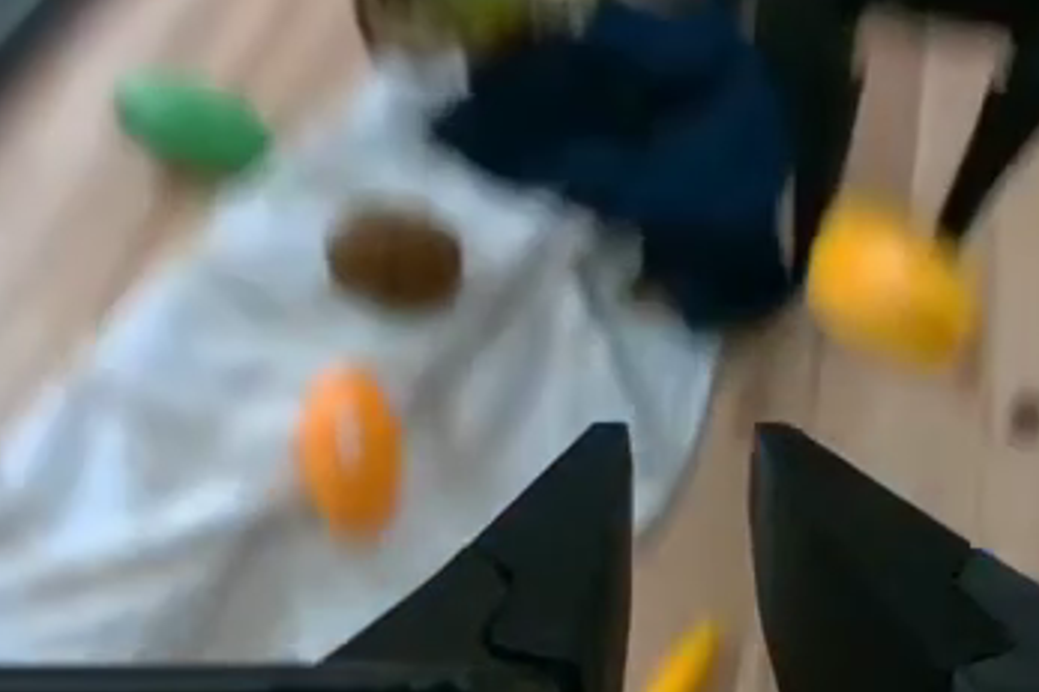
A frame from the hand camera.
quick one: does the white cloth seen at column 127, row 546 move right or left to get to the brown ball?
Right.

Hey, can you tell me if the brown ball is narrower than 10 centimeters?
Yep.

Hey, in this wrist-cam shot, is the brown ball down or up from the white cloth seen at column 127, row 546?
Up.

